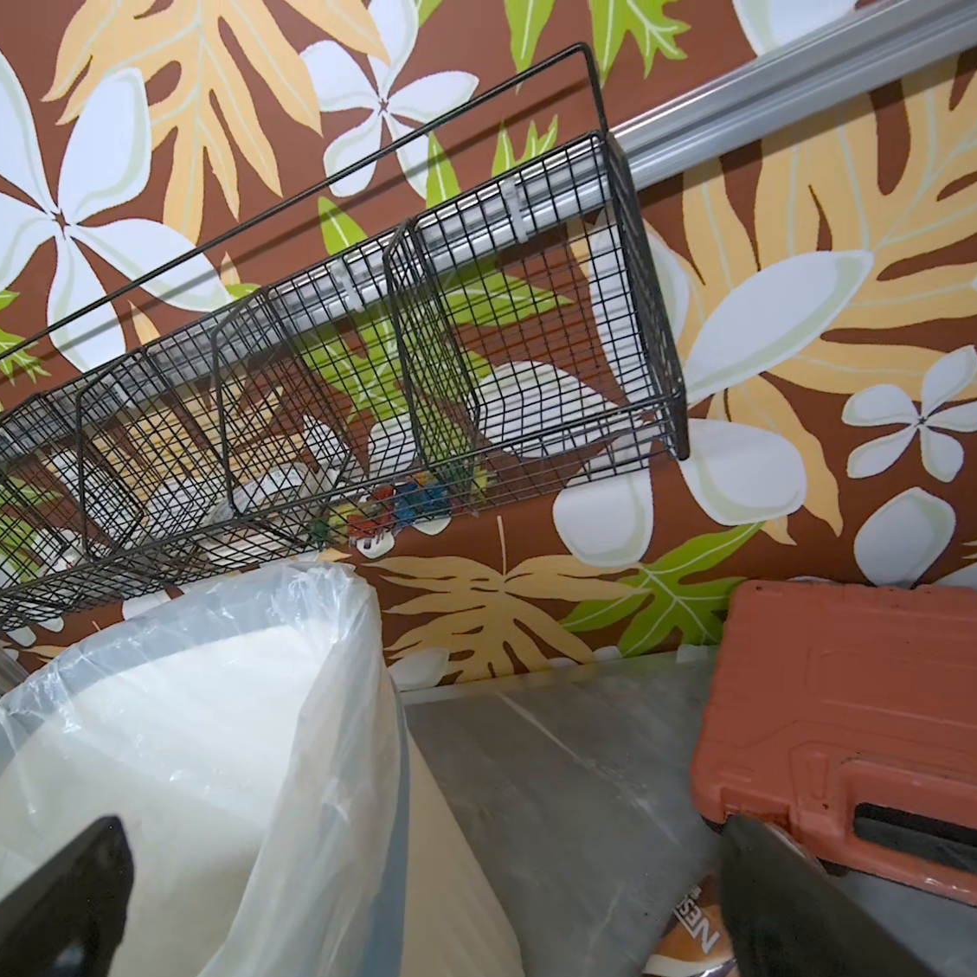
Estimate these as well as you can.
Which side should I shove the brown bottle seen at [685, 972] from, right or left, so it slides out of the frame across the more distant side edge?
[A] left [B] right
[B] right
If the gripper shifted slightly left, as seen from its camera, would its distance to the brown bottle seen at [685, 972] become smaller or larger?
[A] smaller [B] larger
[B] larger
